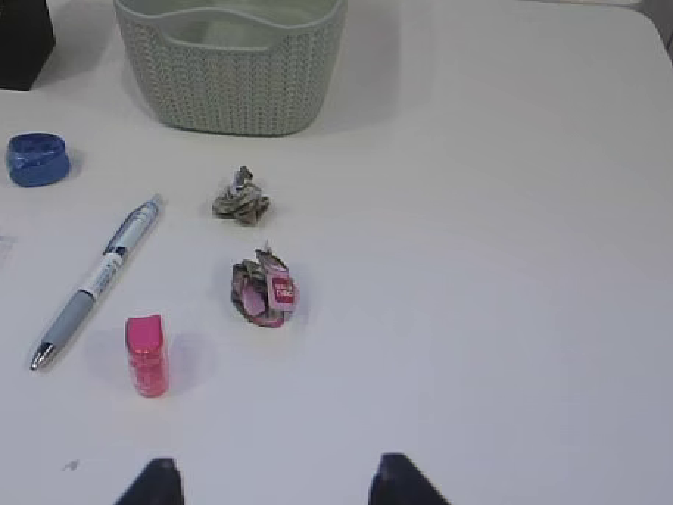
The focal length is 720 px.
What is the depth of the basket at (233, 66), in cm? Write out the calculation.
True size ≈ 13.7 cm
Edge pixels: (133, 68), (332, 68)
Size in the image = 332 − 133 = 199 px
Distance = focal length × true size ÷ size in the image = 720 × 13.7 ÷ 199 = 49.6 cm
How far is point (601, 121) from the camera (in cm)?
54.5
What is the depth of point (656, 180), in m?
0.503
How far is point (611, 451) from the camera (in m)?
0.370
